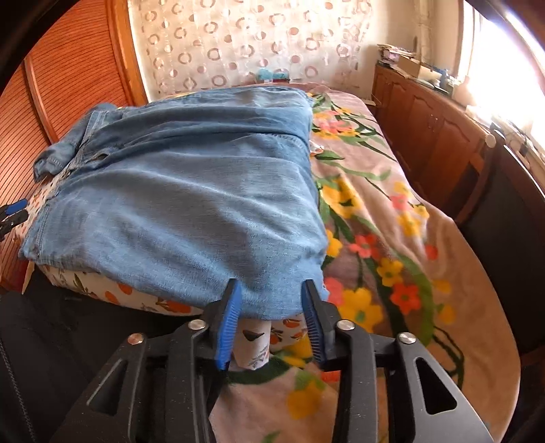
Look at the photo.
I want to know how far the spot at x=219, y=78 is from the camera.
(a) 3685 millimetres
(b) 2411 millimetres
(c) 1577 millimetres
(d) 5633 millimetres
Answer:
c
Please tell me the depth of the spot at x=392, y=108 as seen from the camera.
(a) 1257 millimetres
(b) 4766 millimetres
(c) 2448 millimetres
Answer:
a
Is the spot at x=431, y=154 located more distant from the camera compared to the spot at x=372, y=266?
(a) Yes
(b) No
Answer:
a
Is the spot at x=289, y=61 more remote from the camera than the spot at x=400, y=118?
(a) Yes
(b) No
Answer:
a
